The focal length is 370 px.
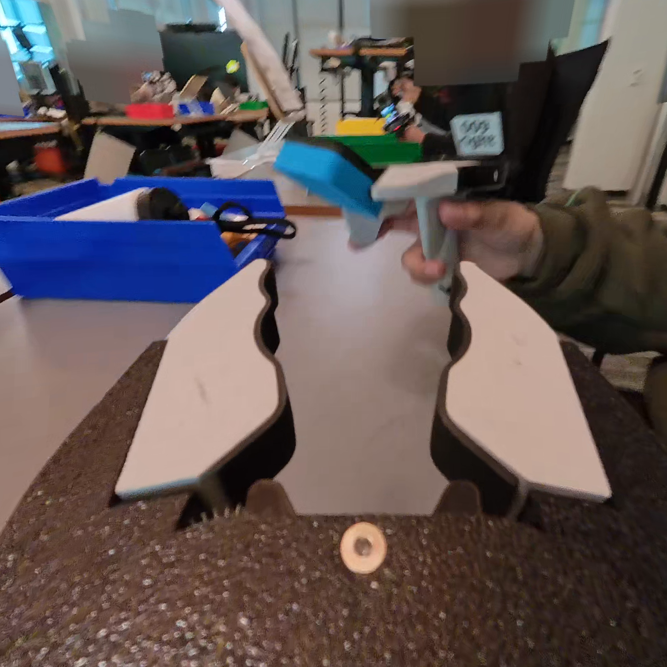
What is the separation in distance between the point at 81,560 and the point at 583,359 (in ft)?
0.320

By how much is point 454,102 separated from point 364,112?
280.3cm

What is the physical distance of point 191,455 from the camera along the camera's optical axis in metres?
0.070

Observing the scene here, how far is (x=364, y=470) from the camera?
251mm

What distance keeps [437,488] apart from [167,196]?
0.393m

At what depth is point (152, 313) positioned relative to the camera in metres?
0.433

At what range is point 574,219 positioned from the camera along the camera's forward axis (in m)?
0.280

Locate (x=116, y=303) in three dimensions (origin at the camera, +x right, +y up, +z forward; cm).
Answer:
(-24.9, 3.9, 45.5)

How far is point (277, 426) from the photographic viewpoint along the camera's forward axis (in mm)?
74

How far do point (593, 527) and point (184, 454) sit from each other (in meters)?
0.066

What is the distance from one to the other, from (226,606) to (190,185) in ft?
1.996

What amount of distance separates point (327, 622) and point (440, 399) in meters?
0.041

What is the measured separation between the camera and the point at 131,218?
394 millimetres

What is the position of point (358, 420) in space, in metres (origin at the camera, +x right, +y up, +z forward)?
(0.020, -0.063, 0.286)

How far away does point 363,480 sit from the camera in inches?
9.68

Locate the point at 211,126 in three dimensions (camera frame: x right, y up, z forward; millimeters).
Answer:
(-1143, 1981, 3436)

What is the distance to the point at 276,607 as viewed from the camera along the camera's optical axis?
4.8cm

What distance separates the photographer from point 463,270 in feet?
0.370
